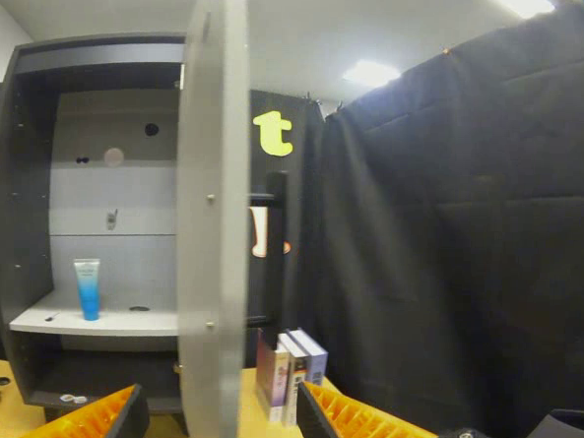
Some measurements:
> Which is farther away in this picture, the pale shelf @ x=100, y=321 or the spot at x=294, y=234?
spot at x=294, y=234
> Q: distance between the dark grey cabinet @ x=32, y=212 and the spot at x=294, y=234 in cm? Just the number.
110.8
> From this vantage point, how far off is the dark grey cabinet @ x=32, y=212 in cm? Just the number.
51.7
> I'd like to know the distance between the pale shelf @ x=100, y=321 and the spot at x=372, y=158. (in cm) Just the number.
119.1
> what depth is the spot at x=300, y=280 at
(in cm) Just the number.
144.0
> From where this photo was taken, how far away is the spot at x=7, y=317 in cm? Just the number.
36.7
